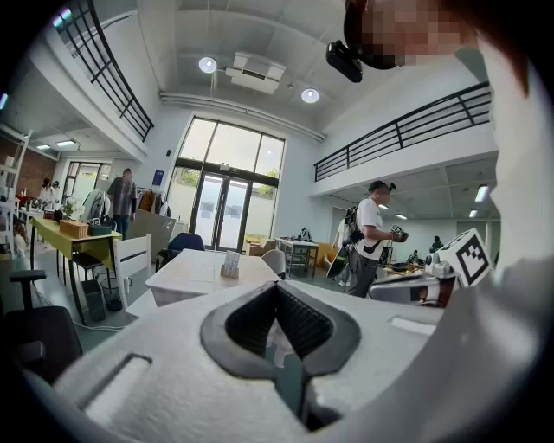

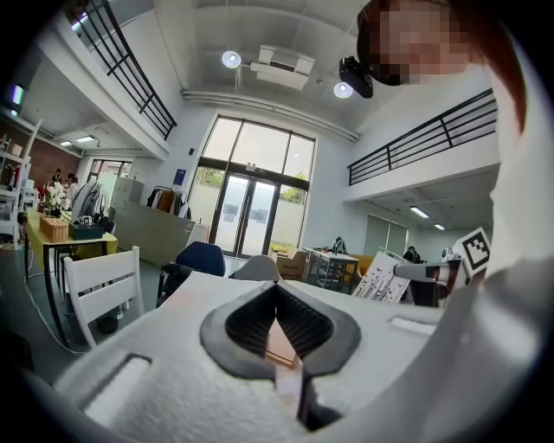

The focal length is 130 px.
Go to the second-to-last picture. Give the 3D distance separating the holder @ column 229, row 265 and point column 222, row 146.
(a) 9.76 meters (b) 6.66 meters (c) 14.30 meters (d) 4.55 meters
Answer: (d)
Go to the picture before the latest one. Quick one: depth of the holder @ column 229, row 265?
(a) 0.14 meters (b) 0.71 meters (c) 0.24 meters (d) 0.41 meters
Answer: (b)
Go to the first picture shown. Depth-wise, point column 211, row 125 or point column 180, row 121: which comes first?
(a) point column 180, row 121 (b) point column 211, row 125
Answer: (a)
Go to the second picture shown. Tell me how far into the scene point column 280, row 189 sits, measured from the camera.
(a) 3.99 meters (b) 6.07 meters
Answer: (a)
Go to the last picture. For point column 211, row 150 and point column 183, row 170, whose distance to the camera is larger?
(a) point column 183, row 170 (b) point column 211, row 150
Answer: (b)
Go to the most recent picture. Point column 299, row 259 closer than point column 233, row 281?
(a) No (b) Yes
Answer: (a)
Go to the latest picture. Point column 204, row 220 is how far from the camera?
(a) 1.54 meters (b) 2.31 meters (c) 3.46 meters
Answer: (c)
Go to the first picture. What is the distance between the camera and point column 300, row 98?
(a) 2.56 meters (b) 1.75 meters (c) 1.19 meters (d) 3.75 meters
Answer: (d)
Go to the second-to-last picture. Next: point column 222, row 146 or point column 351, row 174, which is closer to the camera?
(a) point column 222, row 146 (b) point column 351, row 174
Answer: (b)
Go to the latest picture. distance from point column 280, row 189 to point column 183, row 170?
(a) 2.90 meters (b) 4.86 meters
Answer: (a)
